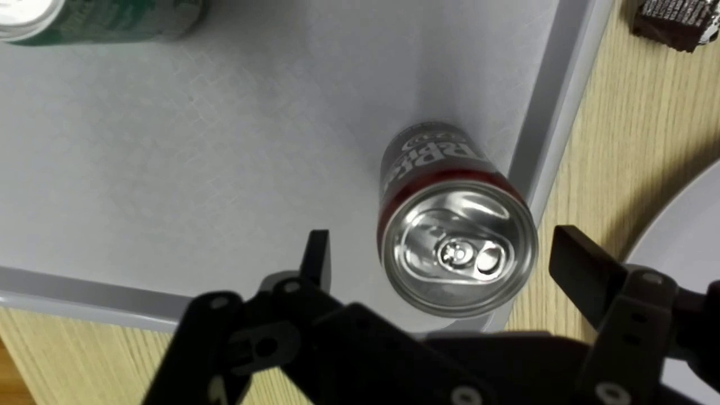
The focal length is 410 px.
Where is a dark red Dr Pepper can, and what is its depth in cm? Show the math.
Pixel: (456, 225)
Edges: (386, 272), (504, 177)
Size in pixels = √((504 - 386)² + (272 - 177)²) = 151 px
Real size ≈ 5.3 cm
Depth = focal length · real size / size in pixels = 410 · 5.3 / 151 = 14.4 cm
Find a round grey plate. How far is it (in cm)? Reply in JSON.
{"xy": [676, 246], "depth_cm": 24.7}
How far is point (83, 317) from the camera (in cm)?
27.4
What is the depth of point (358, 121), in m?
0.233
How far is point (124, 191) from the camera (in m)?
0.255
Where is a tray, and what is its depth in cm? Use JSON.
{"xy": [193, 147], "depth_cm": 24.3}
